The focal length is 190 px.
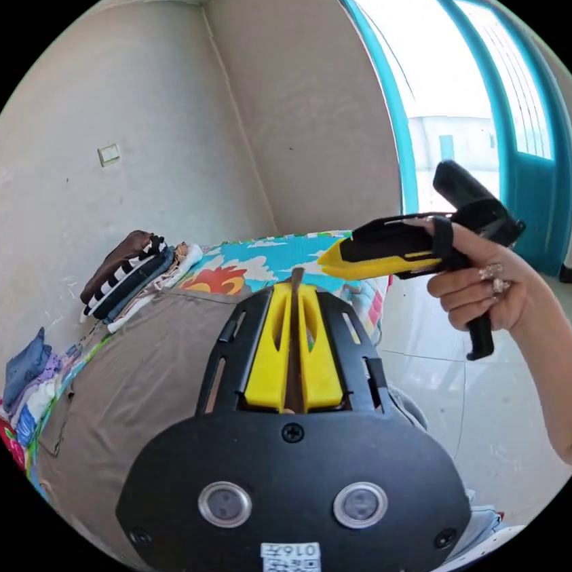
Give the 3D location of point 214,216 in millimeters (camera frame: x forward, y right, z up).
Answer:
(1575, -648, 618)

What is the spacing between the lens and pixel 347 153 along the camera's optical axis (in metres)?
1.346

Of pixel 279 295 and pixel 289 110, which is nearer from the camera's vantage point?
pixel 279 295

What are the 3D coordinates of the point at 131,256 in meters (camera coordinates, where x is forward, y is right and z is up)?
(0.716, -0.716, 0.129)

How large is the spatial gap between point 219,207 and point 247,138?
0.843 metres

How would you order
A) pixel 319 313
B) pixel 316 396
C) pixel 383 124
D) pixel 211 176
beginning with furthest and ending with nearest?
pixel 211 176
pixel 383 124
pixel 319 313
pixel 316 396

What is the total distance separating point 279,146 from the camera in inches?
61.20

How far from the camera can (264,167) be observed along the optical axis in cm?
178.3

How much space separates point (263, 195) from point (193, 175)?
86.0cm

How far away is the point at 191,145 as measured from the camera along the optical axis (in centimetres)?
122.0

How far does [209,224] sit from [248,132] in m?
1.056

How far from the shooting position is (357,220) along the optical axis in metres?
1.755

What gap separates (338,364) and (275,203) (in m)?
2.208

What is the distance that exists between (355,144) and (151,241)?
5.339 feet

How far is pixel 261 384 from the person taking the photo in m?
0.066

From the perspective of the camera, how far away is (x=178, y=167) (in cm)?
119.5

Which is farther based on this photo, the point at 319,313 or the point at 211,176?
the point at 211,176

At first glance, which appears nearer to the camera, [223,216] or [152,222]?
[152,222]

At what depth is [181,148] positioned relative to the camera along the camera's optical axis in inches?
45.75

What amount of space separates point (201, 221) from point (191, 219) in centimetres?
9.9

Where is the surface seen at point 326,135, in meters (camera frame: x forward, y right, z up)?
(1.308, 0.326, 1.292)

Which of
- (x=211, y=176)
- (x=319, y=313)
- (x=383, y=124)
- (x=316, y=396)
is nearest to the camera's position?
(x=316, y=396)

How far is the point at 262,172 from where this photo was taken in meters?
1.833
